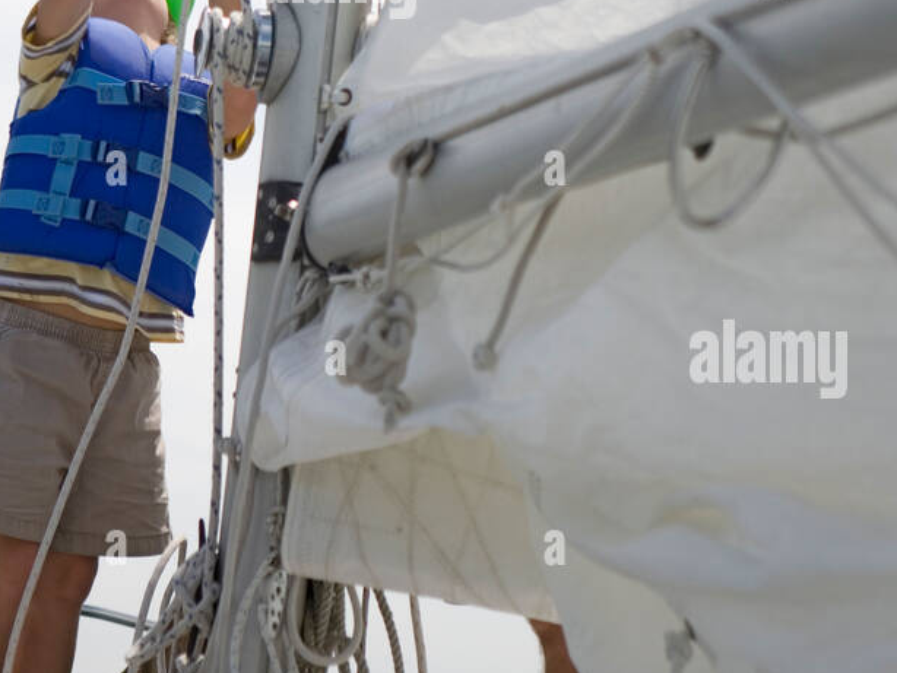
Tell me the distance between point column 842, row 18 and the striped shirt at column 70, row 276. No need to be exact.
about 1.7 m
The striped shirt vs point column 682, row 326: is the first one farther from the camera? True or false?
true
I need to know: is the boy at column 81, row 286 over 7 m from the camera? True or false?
false
